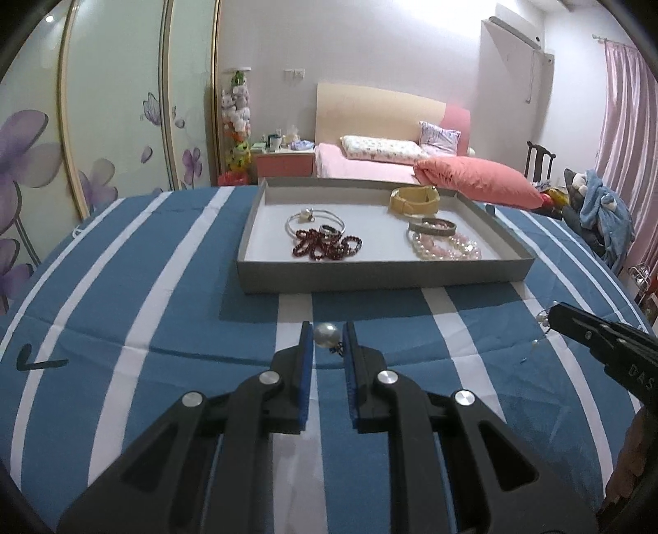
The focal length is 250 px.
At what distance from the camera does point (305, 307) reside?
206 millimetres

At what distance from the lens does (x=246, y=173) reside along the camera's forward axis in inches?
75.19

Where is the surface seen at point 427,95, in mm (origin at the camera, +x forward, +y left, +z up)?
(1795, -909, 1590)

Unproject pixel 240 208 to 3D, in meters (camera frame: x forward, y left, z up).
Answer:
(0.345, 0.127, 0.087)

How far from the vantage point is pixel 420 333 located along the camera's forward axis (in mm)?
189

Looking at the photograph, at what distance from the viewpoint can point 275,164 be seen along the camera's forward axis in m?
1.815

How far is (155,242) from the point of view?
267 mm

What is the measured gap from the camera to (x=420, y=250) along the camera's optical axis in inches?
10.69

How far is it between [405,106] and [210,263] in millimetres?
2269

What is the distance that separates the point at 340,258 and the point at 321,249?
23 millimetres

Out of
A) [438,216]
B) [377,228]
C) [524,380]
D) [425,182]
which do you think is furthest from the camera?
[425,182]

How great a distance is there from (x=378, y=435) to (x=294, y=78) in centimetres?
231.4

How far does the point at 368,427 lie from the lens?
0.064 metres

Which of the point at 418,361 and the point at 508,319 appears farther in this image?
the point at 508,319

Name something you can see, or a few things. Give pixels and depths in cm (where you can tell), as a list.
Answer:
- grey tray (370,277): 21.3 cm
- pink pillow (473,181): 105.9 cm
- silver bangle (315,220)
- yellow band (415,200)
- large pearl earring (325,334): 11.5 cm

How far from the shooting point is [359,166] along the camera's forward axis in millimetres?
1570

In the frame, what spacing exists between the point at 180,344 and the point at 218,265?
0.099 meters

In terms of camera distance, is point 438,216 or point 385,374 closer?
point 385,374
